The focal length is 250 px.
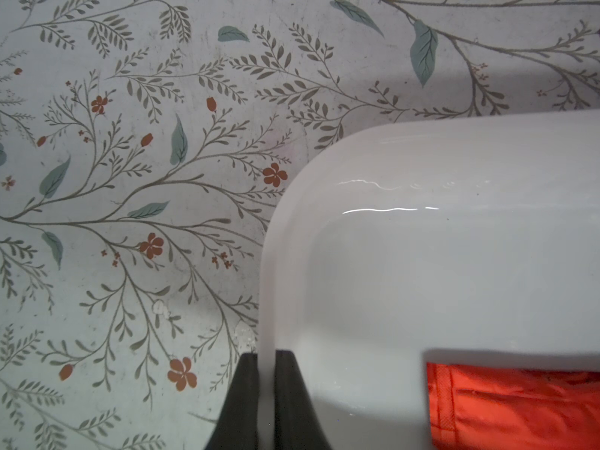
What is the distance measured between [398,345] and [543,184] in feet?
0.369

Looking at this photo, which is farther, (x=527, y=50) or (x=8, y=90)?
(x=8, y=90)

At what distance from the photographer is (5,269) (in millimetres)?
162

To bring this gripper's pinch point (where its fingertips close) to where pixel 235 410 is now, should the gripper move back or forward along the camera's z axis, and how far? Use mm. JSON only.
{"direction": "back", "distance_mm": 35}

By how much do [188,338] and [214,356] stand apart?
1.9 cm

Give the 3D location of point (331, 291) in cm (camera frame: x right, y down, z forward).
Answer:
(1.7, 3.5, 14.4)

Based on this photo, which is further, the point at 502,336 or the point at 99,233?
the point at 99,233

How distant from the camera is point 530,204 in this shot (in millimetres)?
145

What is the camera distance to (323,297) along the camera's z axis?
0.144m

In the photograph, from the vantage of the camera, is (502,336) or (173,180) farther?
(173,180)

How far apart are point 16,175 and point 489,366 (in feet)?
1.063

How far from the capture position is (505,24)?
159mm

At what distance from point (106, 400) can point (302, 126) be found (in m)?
0.205

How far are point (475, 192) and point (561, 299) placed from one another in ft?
0.204

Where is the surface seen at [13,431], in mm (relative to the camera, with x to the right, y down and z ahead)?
(-190, 128, 150)

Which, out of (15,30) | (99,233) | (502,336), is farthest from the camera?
(15,30)

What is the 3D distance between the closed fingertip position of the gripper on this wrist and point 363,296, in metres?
0.065

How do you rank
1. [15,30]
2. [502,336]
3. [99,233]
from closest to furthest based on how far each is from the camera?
[502,336] < [99,233] < [15,30]

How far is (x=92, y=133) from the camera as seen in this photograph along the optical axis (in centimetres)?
16.9

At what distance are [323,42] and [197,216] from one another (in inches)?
5.28

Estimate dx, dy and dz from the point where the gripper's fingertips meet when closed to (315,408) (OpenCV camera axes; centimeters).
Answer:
(1.6, 4.1, 4.0)

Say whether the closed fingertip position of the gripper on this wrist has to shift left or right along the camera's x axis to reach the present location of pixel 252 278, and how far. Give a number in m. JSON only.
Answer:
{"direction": "left", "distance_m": 0.021}

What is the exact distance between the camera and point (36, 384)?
0.501ft

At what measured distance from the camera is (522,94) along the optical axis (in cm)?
15.4

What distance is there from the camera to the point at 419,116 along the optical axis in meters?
0.156

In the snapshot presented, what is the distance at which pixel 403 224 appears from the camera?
0.483 feet

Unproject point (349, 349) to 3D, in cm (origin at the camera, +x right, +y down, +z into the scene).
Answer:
(2.6, 6.3, 13.9)
